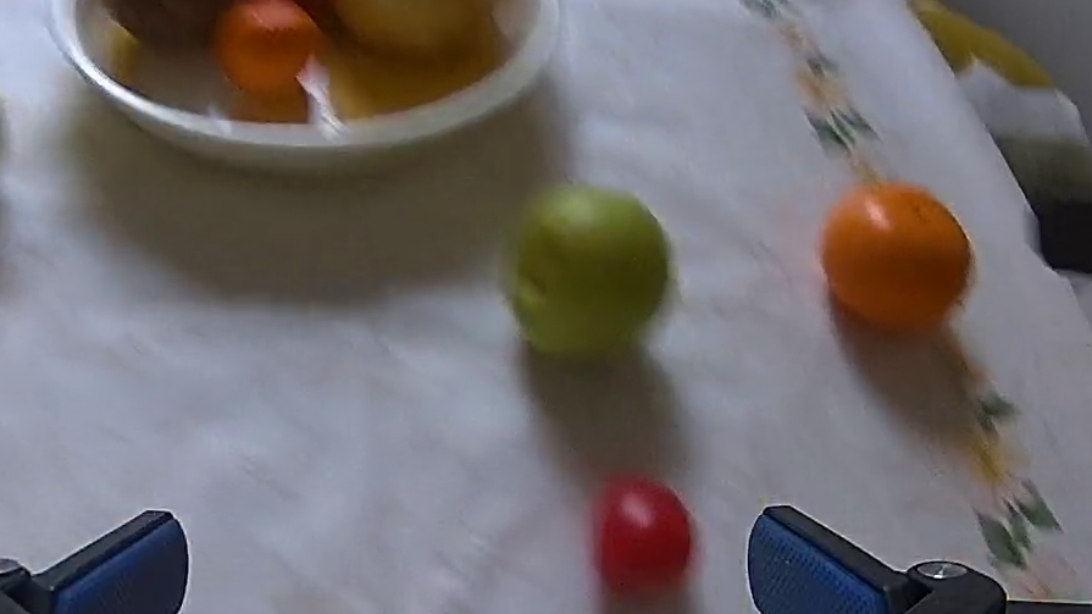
Would a gripper entering from the left border of the photo reach the cream oval ceramic bowl at (184, 79) sooner than one entering from the right border?
Yes
One statement says the orange at (896, 256) is right of the image centre; another says it is left. Which should be accepted, the first or the second?
The first
Suppose the cream oval ceramic bowl at (184, 79) gets flicked horizontally so it leaves the picture as soon as possible. Does it go right or left?
Left
To slide the small red tomato at (646, 537) until it touches the orange at (896, 256), which way, right or left, must the small red tomato at (646, 537) be pushed as seen in the image?
Right
Which of the orange at (896, 256) or the small red tomato at (646, 537) would throw a shadow covering less area if both stood equally far from a single light?
The small red tomato
